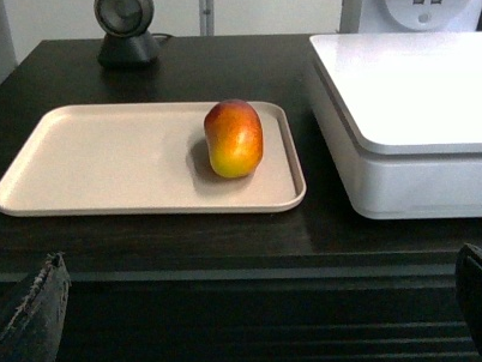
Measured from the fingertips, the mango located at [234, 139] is 373 millimetres away.
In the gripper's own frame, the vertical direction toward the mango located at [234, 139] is down.
